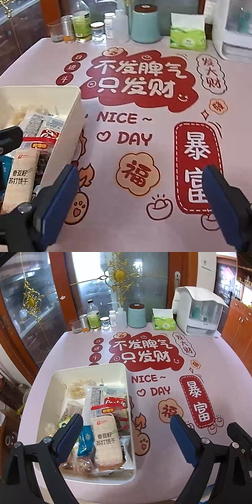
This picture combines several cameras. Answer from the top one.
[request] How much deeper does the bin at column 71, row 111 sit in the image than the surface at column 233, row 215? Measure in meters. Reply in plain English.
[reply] The bin at column 71, row 111 sits deeper in the scene than the surface at column 233, row 215, by 0.281 m.
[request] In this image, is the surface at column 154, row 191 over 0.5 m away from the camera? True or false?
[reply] false
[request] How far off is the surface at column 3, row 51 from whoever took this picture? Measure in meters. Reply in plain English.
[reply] From where the picture was taken, the surface at column 3, row 51 is about 0.995 m away.
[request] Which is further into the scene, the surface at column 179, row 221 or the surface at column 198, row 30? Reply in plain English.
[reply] In this photo, of the surface at column 179, row 221 and the surface at column 198, row 30, the more distant one is the surface at column 198, row 30.
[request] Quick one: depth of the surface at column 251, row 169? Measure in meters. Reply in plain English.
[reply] The picture puts the surface at column 251, row 169 at a depth of 0.335 m.
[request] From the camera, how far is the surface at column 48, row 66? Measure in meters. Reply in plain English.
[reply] The surface at column 48, row 66 has a depth from the camera of 0.641 m.
